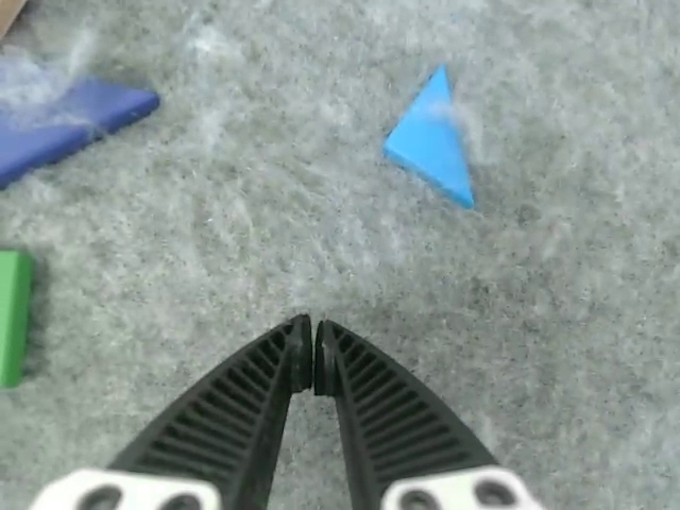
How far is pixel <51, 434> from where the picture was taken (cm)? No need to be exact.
about 13 cm
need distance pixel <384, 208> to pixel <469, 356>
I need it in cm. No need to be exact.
about 6 cm
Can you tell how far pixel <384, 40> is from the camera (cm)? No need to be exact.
about 17 cm
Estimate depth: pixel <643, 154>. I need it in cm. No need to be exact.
about 18 cm
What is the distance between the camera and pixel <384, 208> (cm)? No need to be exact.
about 16 cm
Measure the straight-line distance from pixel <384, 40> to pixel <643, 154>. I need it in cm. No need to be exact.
about 10 cm
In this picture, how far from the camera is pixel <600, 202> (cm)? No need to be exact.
about 17 cm
